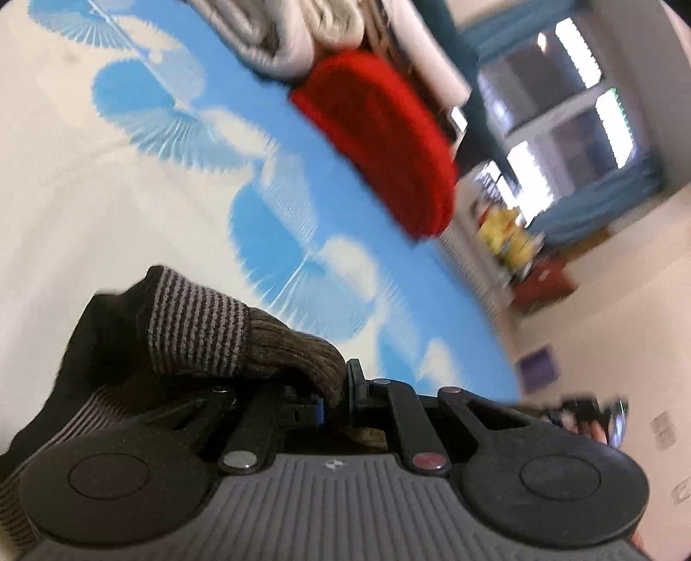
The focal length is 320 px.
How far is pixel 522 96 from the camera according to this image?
5.597 ft

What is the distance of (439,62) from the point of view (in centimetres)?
72.7

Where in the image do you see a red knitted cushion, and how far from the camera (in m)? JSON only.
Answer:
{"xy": [380, 146], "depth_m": 0.787}

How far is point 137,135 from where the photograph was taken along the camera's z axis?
29.3 centimetres

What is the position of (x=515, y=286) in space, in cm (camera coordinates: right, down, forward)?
(100.0, -1.9, 163.9)

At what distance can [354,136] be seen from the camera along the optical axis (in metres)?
0.791

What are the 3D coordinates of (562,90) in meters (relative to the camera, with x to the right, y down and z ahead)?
(1.613, -1.436, 1.568)

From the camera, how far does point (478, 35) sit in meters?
1.285

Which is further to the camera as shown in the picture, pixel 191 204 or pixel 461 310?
pixel 461 310

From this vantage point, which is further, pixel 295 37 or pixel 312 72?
pixel 312 72

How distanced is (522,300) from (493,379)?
762 mm

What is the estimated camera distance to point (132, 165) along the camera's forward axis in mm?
274

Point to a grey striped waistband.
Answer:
(194, 332)

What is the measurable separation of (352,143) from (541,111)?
191.4 cm

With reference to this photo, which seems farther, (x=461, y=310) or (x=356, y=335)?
(x=461, y=310)

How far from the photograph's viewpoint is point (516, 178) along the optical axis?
92.0 centimetres

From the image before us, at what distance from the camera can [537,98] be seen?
1.674m

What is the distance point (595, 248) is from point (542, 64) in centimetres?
134.8

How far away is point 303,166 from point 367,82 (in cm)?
30.9
